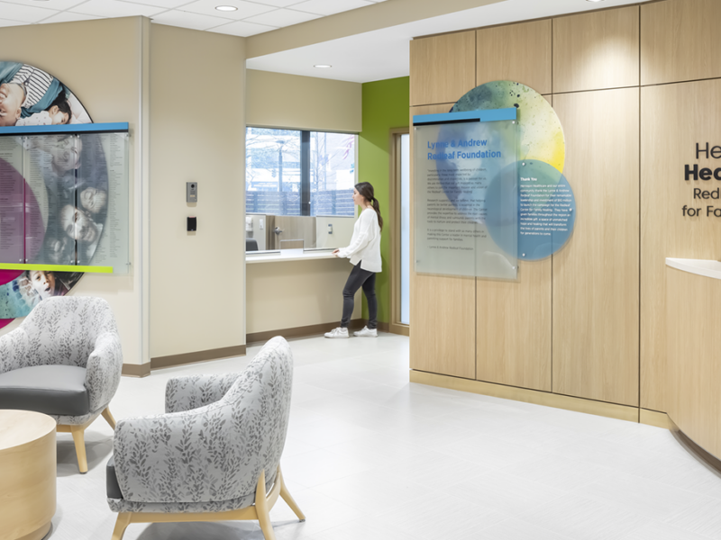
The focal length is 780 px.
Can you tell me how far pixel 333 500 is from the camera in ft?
12.2

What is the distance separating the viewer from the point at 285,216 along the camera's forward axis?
8437 mm

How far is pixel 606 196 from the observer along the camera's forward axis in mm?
5064

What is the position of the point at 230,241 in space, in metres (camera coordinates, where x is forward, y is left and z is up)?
(7.05, 1.18, 0.26)

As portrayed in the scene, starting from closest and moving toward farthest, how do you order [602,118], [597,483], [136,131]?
[597,483], [602,118], [136,131]

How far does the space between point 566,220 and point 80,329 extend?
319 centimetres

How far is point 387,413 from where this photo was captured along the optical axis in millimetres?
5278

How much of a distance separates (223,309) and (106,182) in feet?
5.03

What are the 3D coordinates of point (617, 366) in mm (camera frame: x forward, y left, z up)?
(5100, -1682, -633)

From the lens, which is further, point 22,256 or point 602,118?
point 22,256

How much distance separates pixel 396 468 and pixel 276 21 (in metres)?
3.84

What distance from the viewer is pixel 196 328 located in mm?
6889

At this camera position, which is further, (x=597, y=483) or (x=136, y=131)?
(x=136, y=131)

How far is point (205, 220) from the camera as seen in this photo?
270 inches

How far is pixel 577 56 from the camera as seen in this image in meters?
5.12

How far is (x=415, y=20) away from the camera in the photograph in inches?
215

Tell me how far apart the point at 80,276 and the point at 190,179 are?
1.22m

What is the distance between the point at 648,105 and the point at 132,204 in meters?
3.98

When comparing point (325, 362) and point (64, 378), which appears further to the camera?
point (325, 362)

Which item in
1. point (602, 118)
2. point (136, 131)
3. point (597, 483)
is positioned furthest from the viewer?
point (136, 131)

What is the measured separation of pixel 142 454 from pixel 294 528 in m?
0.85

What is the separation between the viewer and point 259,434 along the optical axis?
2947 millimetres

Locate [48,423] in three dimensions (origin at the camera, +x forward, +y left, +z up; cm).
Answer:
(352, 141, -69)
